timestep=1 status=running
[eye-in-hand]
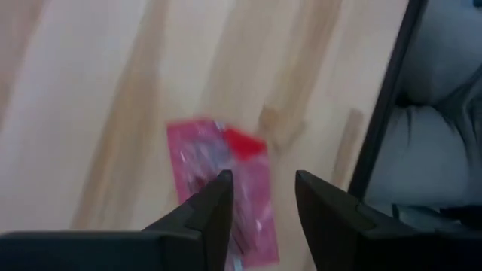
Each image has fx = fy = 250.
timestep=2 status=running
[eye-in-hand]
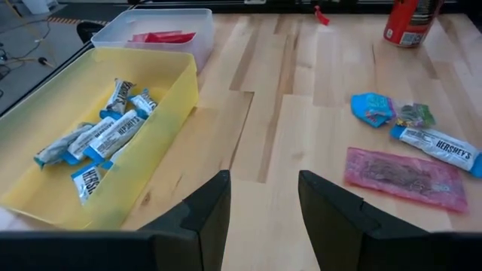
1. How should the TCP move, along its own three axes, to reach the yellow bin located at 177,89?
The fingertips need to go 9.3 centimeters left, 0.8 centimeters up and 20.9 centimeters forward.
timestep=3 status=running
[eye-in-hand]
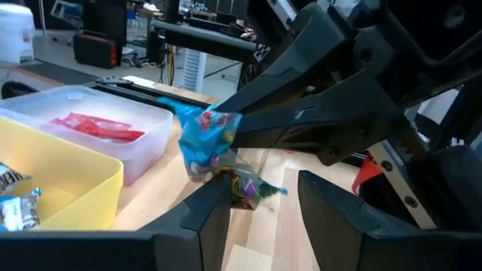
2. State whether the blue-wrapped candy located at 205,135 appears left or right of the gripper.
The blue-wrapped candy located at 205,135? left.
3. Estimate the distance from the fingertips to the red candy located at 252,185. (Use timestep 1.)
It measures 6.5 centimeters.
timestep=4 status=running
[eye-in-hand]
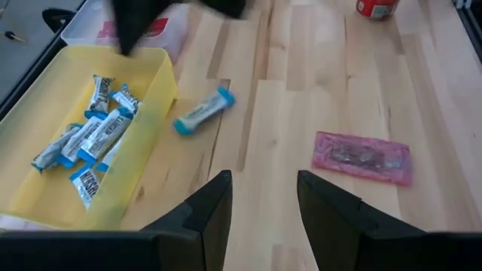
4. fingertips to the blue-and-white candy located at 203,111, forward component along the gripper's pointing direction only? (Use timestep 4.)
I'd say 24.7 centimeters.
